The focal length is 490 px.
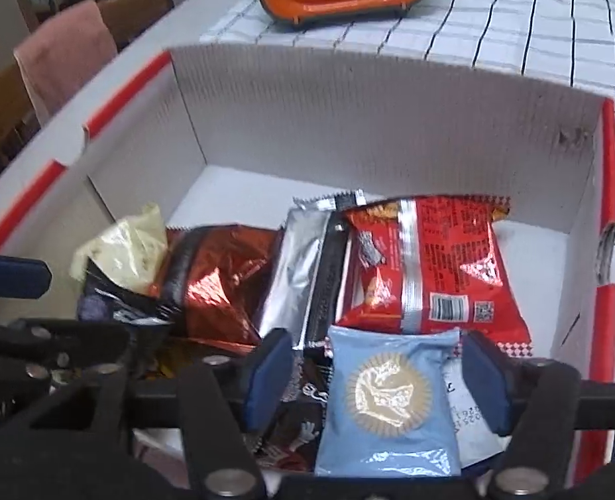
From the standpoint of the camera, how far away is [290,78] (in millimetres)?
291

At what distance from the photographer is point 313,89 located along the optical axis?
0.290 metres

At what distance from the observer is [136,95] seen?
292 mm

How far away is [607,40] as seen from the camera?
0.416 m

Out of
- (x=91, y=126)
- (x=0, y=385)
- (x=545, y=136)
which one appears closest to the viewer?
(x=0, y=385)

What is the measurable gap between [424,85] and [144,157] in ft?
0.614

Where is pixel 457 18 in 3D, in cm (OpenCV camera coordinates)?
(15.8, -25.3, 47.9)

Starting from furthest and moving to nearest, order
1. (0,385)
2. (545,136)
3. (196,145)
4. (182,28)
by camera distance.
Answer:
(182,28)
(196,145)
(545,136)
(0,385)

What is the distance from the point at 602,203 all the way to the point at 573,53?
327mm

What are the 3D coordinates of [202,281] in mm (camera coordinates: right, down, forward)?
(-53, 16, 245)

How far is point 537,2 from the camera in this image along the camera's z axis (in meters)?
0.482

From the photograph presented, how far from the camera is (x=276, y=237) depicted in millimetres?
295

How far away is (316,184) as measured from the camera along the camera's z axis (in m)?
0.349

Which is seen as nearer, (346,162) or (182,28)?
(346,162)

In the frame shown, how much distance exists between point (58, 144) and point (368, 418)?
427 mm

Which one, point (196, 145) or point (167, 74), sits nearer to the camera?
point (167, 74)

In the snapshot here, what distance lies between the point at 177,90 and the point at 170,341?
7.18 inches

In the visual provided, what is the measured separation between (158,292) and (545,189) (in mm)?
226

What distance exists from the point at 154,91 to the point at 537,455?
12.26 inches

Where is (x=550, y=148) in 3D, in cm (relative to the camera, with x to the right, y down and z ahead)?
(13.2, -5.6, 24.4)

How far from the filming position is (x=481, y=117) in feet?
0.824

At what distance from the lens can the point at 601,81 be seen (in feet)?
1.238
